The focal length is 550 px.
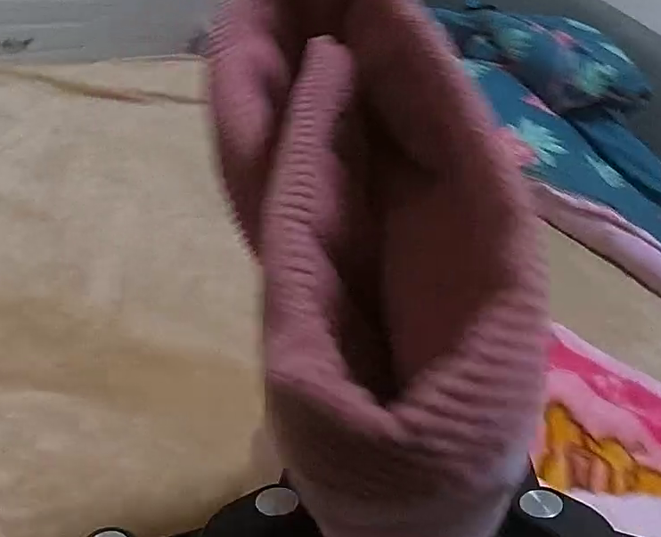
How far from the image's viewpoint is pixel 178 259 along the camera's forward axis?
52.4 cm

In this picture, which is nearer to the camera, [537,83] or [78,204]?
[78,204]

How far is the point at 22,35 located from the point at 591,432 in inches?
76.95

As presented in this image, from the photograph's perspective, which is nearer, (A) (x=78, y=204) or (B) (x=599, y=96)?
(A) (x=78, y=204)

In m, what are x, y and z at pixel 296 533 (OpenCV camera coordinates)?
(-0.006, 0.041, 0.078)

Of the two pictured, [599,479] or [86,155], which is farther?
[86,155]

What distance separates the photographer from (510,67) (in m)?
1.301

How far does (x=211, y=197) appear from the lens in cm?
64.5

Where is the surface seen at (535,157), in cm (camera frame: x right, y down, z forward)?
(44.2, -24.4, 111.7)

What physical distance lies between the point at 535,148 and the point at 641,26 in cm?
106.3

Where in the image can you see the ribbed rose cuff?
(380, 232)

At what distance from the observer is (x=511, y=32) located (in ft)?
4.263

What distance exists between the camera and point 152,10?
2011 millimetres

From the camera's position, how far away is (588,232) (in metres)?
1.077

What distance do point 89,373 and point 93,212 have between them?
0.216 metres

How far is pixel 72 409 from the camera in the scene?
33.8cm

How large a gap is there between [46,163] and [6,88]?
226 mm

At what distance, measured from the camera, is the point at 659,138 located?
1613 mm
